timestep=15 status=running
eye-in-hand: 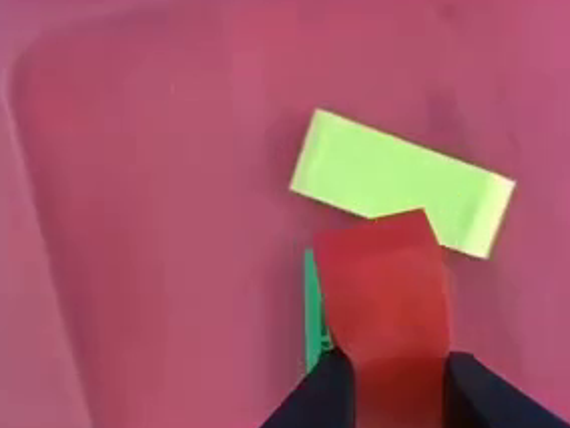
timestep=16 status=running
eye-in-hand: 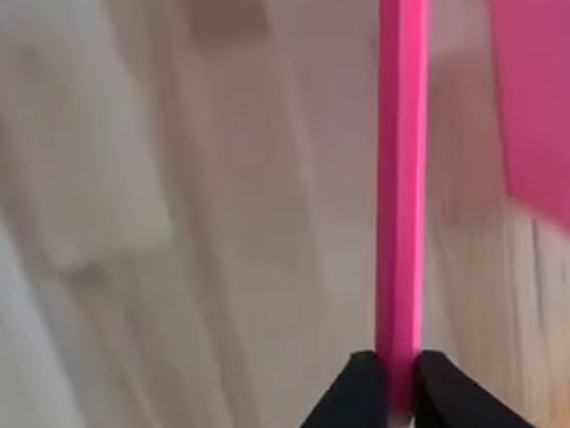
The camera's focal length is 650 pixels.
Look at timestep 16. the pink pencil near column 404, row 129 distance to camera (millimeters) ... 96
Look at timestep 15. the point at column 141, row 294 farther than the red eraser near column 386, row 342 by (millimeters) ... 70
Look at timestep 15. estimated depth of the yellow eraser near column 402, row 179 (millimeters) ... 148
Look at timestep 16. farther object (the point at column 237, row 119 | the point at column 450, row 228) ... point at column 450, row 228
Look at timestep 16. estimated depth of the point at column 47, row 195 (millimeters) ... 188
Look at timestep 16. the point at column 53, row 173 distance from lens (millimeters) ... 187
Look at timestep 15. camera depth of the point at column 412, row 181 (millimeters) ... 148
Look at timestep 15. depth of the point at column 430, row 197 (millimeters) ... 148
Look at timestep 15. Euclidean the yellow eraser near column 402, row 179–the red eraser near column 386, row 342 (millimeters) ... 57
